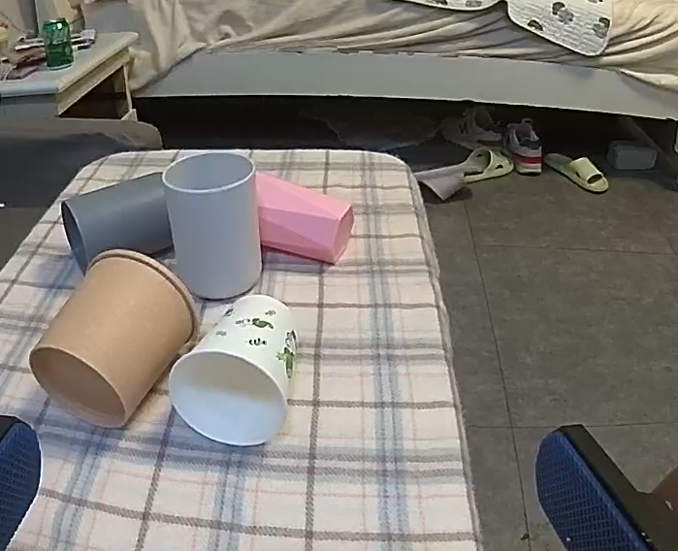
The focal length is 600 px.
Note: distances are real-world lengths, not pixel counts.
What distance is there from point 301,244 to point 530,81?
52.70 inches

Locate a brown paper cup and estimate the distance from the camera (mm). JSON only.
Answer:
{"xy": [116, 336], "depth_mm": 337}

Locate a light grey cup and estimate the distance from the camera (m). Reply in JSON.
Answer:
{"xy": [210, 225], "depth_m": 0.432}

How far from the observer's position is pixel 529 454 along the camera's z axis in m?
0.96

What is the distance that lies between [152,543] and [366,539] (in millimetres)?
116

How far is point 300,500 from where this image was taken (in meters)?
0.32

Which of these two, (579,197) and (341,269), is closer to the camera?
(341,269)

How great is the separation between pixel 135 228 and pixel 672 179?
1.94 m

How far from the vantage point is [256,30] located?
1580 millimetres

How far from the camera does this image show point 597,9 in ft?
4.86

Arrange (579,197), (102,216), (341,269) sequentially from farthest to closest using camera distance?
(579,197)
(341,269)
(102,216)

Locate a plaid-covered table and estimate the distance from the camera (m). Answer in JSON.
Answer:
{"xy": [291, 521], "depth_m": 0.311}

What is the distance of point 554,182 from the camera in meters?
1.78

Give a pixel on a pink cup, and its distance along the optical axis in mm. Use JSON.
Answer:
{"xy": [303, 215], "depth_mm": 496}

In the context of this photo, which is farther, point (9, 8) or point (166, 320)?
point (9, 8)

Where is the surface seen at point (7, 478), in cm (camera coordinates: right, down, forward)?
(-5.8, 3.7, 9.0)

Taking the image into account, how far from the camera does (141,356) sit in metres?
0.34

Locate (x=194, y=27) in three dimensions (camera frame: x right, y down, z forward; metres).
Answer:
(-0.406, -0.709, 1.575)

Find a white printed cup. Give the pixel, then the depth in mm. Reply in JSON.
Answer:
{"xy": [238, 371], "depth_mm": 330}

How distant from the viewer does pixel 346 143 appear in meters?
1.95

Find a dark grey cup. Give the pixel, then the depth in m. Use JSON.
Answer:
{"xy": [116, 215], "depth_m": 0.478}

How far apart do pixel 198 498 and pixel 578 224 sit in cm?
149.6

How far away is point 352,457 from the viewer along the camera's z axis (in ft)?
1.15
